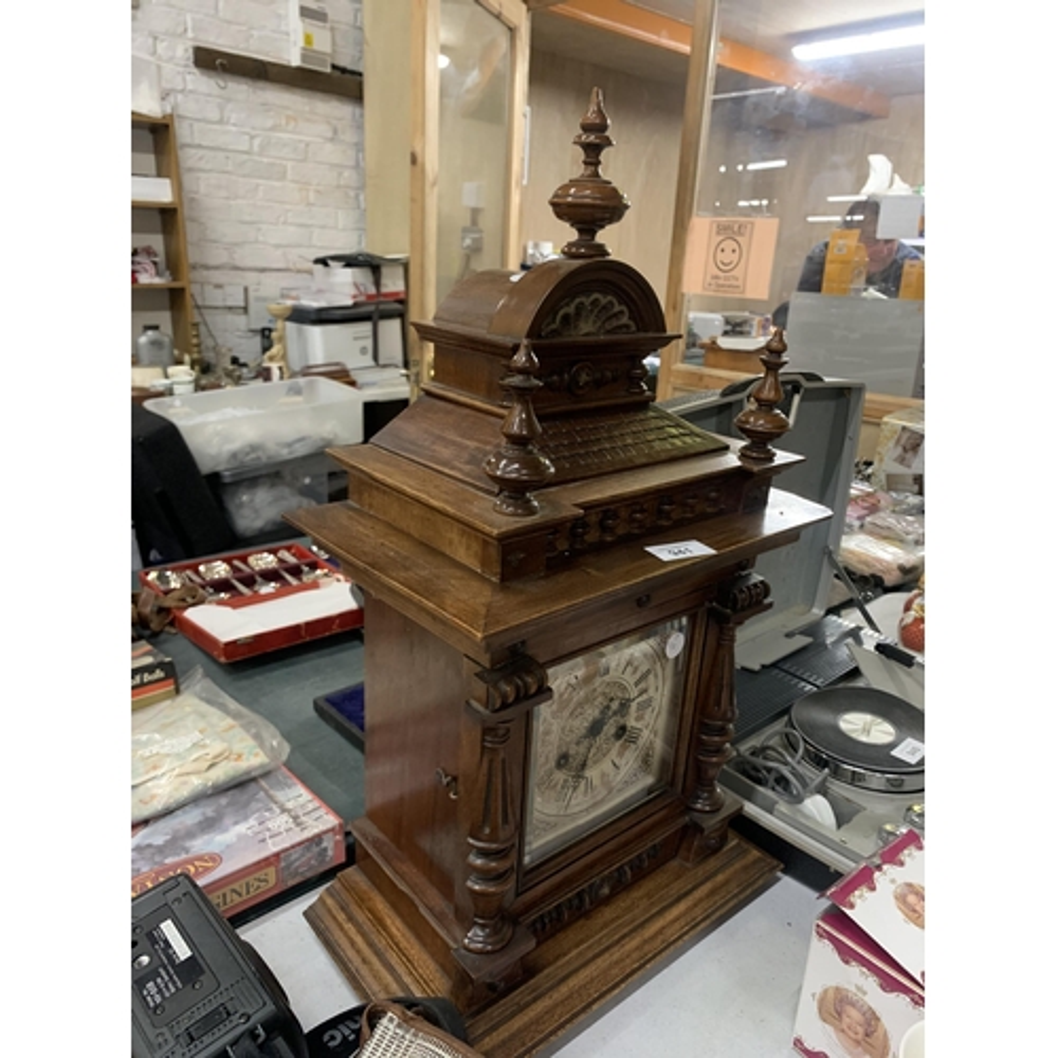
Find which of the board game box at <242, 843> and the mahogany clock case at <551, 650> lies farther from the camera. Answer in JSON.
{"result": "board game box"}
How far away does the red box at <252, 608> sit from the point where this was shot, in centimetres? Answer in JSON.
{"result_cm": 116.2}
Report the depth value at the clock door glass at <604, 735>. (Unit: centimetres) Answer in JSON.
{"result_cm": 79.0}
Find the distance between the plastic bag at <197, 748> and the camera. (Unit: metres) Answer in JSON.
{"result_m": 0.927}
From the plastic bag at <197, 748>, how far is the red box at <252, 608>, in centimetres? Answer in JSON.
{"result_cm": 25.4}
